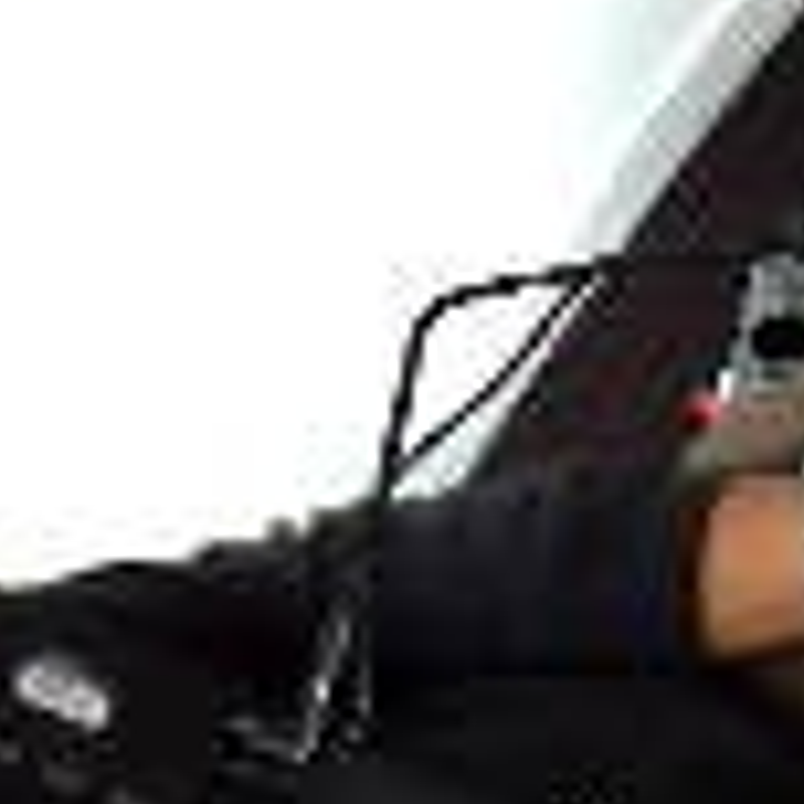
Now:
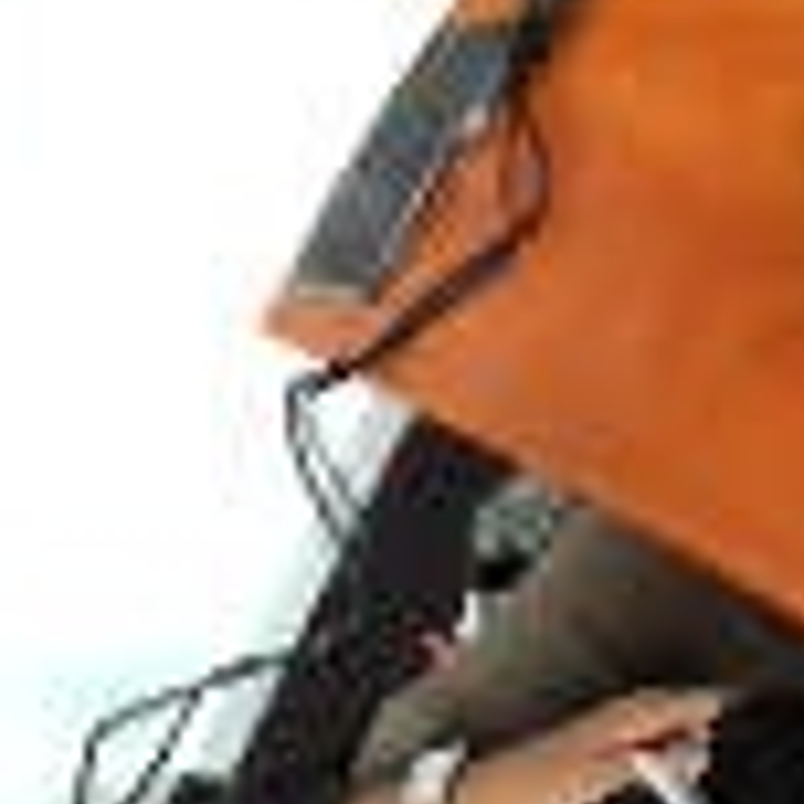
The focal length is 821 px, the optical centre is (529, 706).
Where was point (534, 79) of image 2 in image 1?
out of view
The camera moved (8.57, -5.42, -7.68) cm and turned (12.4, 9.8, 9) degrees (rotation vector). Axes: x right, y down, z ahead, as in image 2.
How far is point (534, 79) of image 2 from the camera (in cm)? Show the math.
Match in image 1: out of view, so can't triangulate
Estimated depth ≈ 27.2 cm
